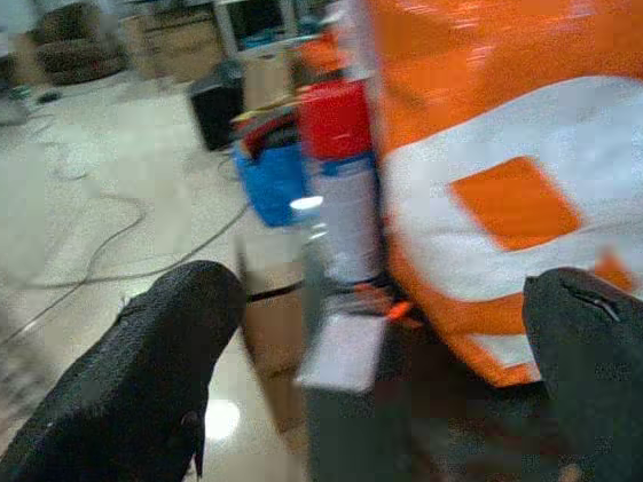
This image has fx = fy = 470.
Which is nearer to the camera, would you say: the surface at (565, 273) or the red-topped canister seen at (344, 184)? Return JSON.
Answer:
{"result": "surface at (565, 273)"}
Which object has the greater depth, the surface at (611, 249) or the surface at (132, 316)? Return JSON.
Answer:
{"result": "surface at (611, 249)"}
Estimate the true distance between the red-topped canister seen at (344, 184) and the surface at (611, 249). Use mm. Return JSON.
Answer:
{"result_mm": 206}
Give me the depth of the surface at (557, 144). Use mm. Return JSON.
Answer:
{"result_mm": 241}
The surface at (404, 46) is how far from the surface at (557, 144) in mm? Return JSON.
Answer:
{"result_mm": 101}
